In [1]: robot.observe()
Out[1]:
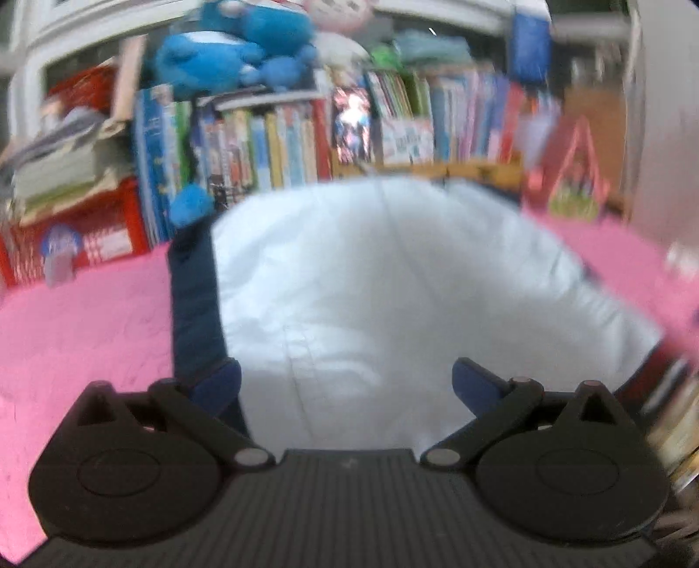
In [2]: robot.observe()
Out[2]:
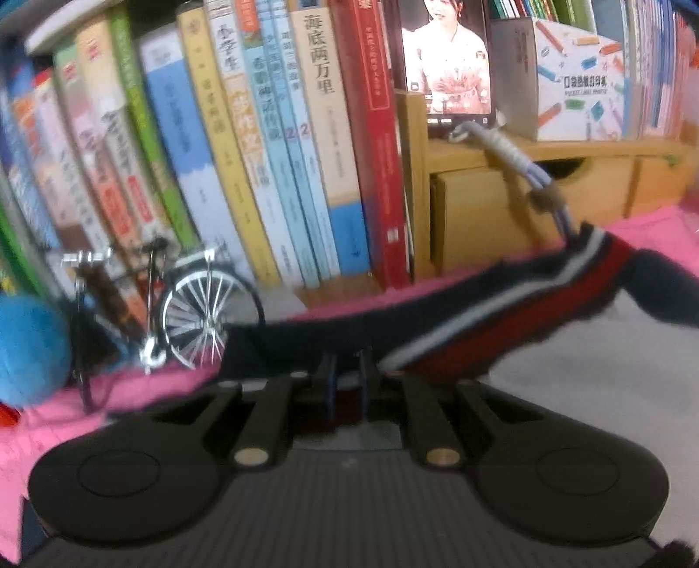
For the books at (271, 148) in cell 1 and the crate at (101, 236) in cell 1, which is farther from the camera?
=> books
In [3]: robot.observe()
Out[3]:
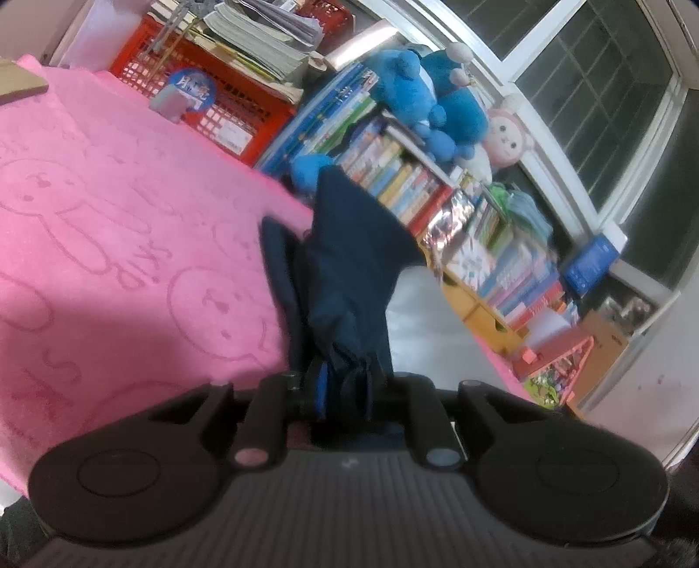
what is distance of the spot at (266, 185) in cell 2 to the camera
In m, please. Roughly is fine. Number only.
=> 0.26
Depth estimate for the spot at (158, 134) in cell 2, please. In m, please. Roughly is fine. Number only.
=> 0.20
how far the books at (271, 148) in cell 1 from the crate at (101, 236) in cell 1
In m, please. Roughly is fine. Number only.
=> 0.35
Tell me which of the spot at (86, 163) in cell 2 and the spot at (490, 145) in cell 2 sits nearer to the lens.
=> spot at (86, 163) in cell 2
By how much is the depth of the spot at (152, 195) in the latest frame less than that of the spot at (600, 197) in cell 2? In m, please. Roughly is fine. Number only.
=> 0.13
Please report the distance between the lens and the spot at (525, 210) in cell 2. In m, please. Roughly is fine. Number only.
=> 0.29
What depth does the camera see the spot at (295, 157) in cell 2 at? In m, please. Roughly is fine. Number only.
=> 0.25
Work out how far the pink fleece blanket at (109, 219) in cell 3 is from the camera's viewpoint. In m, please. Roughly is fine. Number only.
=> 0.14
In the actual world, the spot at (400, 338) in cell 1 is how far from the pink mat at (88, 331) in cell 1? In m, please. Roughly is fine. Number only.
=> 0.31
